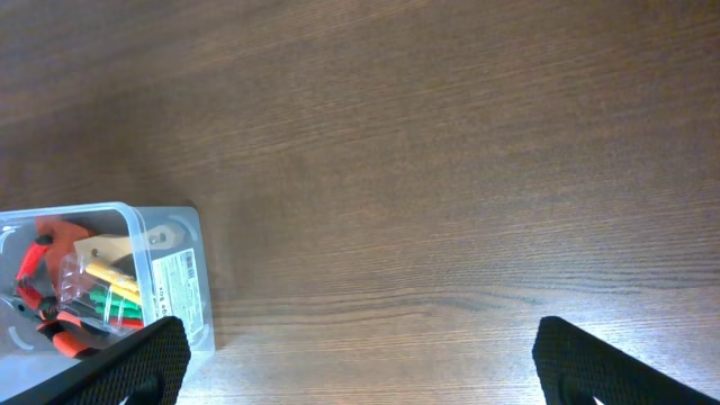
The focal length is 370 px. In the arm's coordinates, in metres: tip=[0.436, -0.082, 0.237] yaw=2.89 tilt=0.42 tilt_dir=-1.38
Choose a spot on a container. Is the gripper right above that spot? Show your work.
Container: at (165, 266)
Going straight down, the gripper lands at: (409, 227)
Gap right in the image: about -0.204 m
Gap up in the image: about -0.032 m
Image right, in the arm's axes = (cos(yaw), sin(yaw)) = (cos(2.89), sin(2.89)) = (-0.969, 0.249)
Image up, in the arm's axes = (-sin(yaw), cos(yaw)) = (-0.249, -0.969)
Move = gap right * image right + gap up * image up = -0.204 * (-0.969, 0.249) + (-0.032) * (-0.249, -0.969) = (0.206, -0.020) m
New position = tip + move = (0.436, -0.082) + (0.206, -0.020) = (0.642, -0.102) m
Distance to move = sqrt(0.206^2 + (-0.020)^2) = 0.207 m
Lined up (within 0.02 m)? 0.207 >= 0.02, so no
